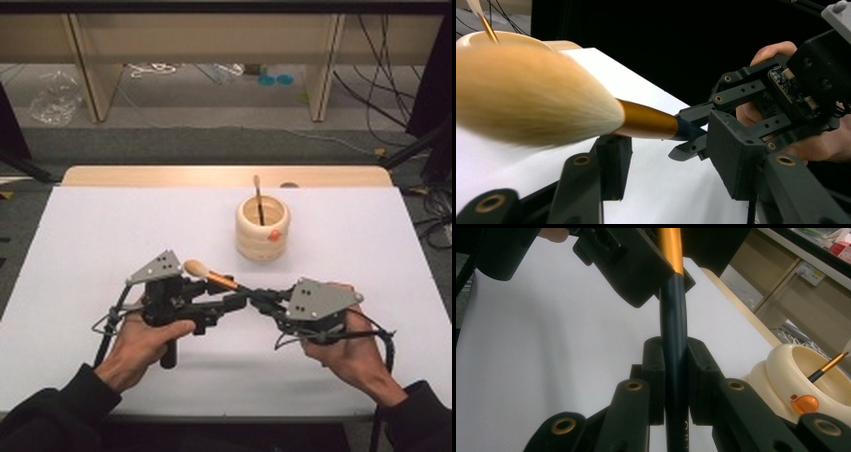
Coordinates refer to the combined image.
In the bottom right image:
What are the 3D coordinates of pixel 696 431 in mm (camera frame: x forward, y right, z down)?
(229, 49, 103)

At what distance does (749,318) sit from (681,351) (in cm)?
49.8

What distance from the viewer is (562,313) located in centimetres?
28.1

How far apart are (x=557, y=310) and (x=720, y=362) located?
261 mm

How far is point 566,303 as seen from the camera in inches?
11.72

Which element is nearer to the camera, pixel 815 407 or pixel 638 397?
pixel 638 397

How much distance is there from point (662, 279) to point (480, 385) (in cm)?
20.8

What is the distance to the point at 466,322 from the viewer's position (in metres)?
0.22

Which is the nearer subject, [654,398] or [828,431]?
[828,431]

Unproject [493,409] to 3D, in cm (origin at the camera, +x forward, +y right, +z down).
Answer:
(17.5, -13.9, 6.0)

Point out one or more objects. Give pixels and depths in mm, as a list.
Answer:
- dark handle [673, 312]: 85 mm

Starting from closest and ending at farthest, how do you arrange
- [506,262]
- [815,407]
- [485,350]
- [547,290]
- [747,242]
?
[506,262] → [815,407] → [485,350] → [547,290] → [747,242]

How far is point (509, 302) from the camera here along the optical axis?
261mm

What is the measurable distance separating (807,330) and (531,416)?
1.68 m

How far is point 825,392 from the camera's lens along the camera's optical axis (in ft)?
0.82

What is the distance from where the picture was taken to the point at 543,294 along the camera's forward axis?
0.959 ft

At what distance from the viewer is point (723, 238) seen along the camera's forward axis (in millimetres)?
1193

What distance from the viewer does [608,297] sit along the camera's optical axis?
0.34m
